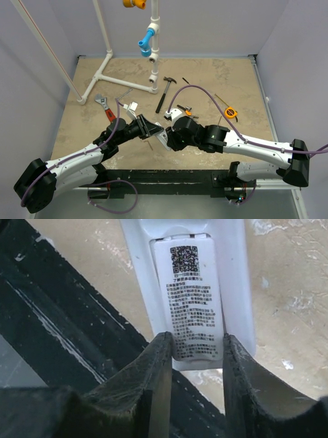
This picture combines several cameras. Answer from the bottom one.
Any idea how far the labelled cover panel at pixel (192, 298) is from the black base rail at pixel (63, 317)? No need to be exact. Tell me briefly. -> That's roughly 22 centimeters.
Camera-to-labelled cover panel at pixel (192, 298) range? No need to be exact. Tell me briefly. -> It's about 14 centimeters away.
Would the labelled cover panel at pixel (192, 298) go between two walls 1 centimeter apart? -> nope
